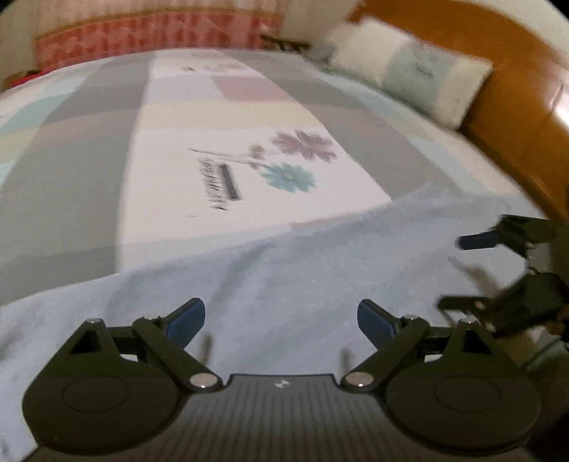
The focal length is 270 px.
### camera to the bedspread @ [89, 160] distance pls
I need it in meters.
Approximately 0.282 m

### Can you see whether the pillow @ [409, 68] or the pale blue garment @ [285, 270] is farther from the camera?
The pillow

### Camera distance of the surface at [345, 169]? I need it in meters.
Approximately 0.387 m

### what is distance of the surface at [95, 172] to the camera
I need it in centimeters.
Approximately 26.8 cm

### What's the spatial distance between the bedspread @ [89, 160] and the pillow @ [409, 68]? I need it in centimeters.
Approximately 103.7 cm

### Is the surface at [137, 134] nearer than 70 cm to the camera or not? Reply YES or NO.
YES

